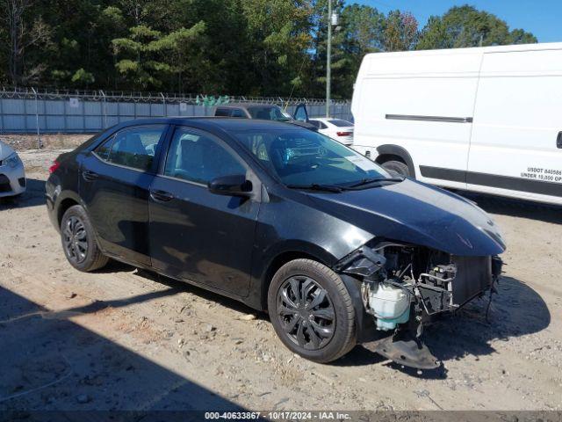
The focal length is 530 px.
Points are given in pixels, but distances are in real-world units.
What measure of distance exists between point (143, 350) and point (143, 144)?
6.40 ft

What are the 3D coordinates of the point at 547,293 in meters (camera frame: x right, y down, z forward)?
(2.65, 0.82, 5.27)

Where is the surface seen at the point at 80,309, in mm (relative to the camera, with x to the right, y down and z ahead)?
(-1693, 834, 4480)

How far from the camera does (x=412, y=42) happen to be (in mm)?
77625

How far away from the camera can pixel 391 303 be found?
3.34 meters

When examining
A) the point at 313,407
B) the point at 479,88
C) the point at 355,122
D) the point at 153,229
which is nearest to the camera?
the point at 313,407

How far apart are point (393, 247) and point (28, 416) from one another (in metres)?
2.44

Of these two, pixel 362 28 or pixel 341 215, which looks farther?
pixel 362 28

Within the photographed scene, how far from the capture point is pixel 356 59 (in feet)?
233

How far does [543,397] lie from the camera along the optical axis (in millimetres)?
3383

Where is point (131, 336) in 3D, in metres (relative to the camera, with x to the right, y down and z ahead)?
(-1.13, 0.94, 4.00)

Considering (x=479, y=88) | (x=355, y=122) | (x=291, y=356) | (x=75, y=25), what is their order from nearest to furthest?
(x=291, y=356), (x=479, y=88), (x=355, y=122), (x=75, y=25)

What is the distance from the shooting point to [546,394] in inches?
135

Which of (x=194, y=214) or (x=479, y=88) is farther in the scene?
(x=479, y=88)

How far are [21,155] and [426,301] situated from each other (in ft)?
53.4

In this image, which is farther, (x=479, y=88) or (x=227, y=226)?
(x=479, y=88)

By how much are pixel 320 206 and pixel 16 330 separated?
251 centimetres

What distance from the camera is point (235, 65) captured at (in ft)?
172

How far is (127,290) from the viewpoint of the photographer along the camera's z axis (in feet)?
16.2

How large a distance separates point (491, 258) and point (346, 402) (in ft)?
5.57

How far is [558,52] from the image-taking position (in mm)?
7504

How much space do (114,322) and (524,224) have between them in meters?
6.52

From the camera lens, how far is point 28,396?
3.19 m
